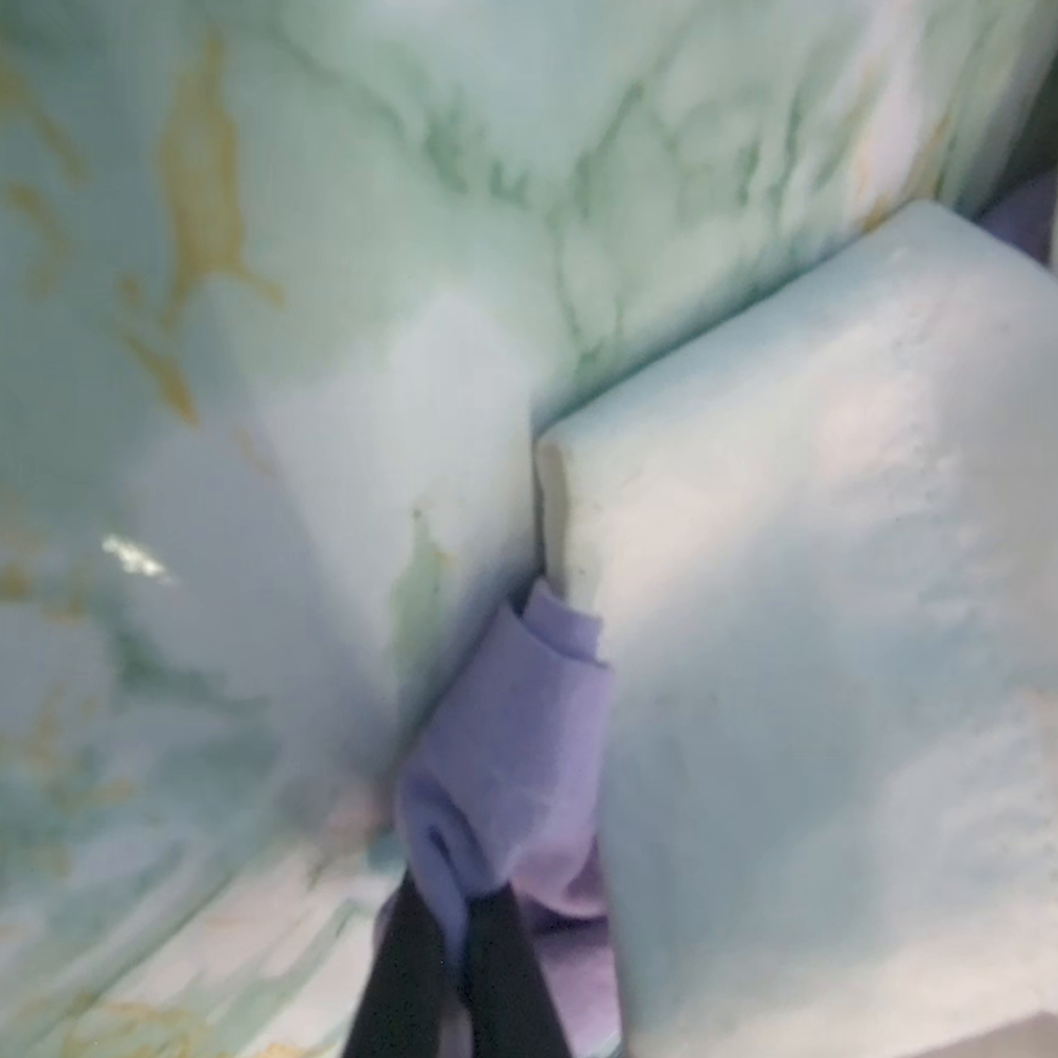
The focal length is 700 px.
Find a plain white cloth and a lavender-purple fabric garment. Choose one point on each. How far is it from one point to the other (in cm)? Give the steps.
Plain white cloth: pixel (821, 504), depth ≈ 8.8 cm
Lavender-purple fabric garment: pixel (501, 779), depth ≈ 8.5 cm
Offset across the image ≈ 5.1 cm
Depth offset = 8.8 - 8.5 = 0.3 cm
Distance = sqrt(offset across the image^2 + depth offset^2) = sqrt(5.1^2 + 0.3^2) = 5.1 cm
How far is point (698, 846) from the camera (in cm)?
8.7
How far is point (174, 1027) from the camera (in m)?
0.098
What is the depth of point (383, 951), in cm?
7.4
